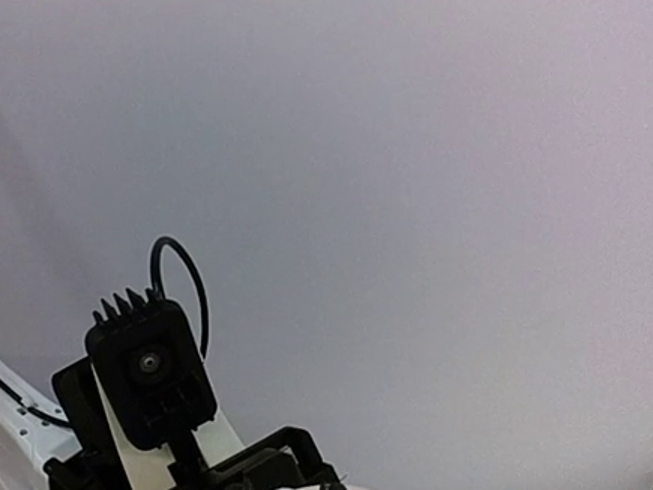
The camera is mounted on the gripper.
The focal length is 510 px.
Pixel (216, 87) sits 487 mm from the camera.
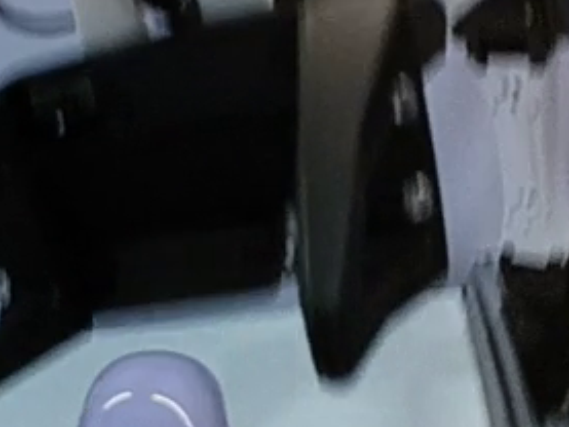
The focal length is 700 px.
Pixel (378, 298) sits 133 mm from the camera.
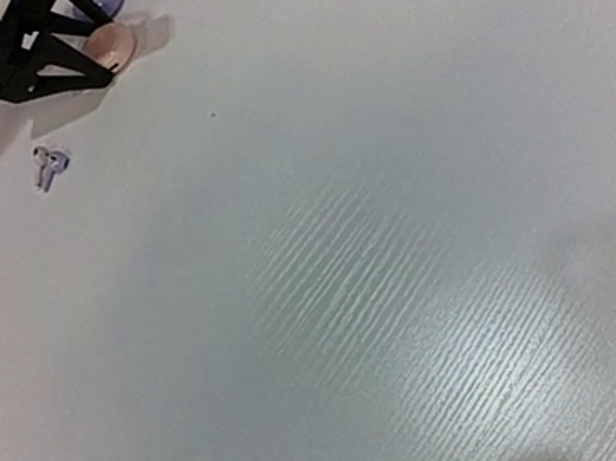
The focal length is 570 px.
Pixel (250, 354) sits 307 mm from the camera.
